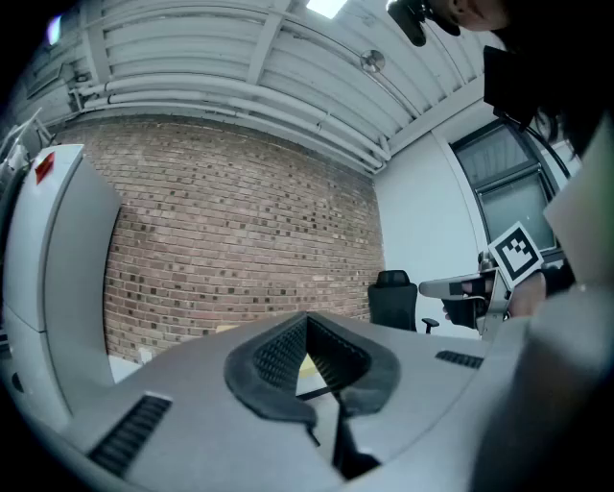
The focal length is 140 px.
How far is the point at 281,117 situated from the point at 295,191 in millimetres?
757

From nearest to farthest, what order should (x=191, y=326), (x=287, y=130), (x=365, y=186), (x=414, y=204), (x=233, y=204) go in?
(x=191, y=326) → (x=233, y=204) → (x=287, y=130) → (x=414, y=204) → (x=365, y=186)

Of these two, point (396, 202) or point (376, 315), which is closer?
point (376, 315)

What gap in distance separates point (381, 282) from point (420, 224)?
32.20 inches

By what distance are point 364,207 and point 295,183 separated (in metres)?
0.951

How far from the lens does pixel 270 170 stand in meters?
1.244

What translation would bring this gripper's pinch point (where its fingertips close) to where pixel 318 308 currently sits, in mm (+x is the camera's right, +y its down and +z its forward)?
(109, 513, 1068)

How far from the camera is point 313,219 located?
4.410 feet

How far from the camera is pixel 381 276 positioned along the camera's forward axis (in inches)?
58.08

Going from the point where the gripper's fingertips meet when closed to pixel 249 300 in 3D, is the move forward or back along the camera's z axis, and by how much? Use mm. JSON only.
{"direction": "forward", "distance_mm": 840}

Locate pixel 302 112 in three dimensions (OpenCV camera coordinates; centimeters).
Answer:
(-2.8, -135.0, 119.8)

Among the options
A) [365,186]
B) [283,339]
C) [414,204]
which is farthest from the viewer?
[365,186]

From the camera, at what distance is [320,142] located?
4.751 ft

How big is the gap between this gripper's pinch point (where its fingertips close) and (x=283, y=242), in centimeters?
107.1

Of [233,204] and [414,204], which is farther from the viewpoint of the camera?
[414,204]

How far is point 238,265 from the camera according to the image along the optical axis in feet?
3.172

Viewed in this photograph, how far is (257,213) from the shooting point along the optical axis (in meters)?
1.111

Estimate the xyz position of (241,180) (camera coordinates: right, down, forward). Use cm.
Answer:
(-53.8, -53.1, 110.1)

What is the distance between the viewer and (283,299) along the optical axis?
3.480ft

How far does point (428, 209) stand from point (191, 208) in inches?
90.15

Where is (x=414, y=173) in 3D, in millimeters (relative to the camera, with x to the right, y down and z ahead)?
(1403, -896, 1488)

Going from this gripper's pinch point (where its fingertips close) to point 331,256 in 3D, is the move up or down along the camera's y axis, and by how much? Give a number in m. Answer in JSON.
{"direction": "down", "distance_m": 0.068}

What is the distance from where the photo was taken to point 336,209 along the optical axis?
1510 mm

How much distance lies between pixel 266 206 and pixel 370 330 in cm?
119.9

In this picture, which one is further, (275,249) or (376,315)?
(376,315)

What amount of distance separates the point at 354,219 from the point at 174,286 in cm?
176.9

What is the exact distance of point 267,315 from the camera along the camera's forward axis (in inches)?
38.52
